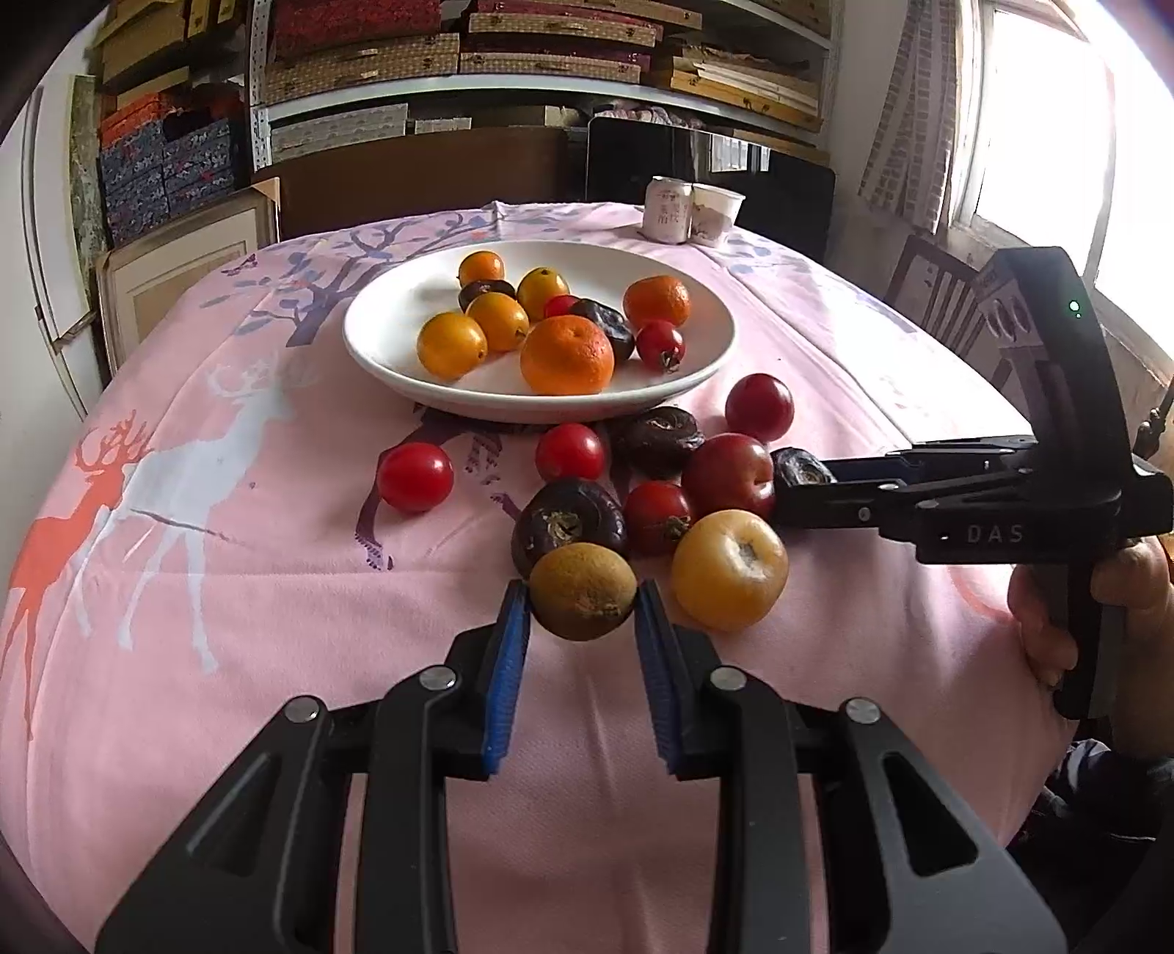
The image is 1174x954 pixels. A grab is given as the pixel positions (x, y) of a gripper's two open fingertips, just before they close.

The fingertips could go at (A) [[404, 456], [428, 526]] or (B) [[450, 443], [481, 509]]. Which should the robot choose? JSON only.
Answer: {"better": "A", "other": "slips"}

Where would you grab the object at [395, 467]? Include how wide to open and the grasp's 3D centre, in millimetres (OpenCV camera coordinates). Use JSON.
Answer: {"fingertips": [[344, 488], [499, 484]], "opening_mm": 70, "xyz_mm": [-69, 1, 183]}

